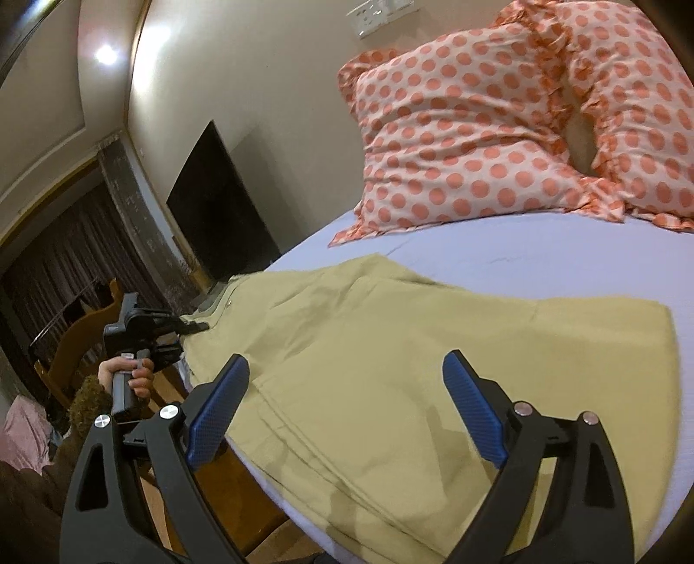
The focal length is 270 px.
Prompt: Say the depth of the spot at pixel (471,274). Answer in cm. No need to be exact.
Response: 26cm

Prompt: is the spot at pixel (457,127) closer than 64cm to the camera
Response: yes

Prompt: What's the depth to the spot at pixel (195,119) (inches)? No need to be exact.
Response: 41in

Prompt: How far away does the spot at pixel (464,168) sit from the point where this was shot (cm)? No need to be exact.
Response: 36cm

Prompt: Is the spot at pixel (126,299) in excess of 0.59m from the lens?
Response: no

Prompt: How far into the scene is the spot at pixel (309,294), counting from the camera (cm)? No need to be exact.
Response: 31cm

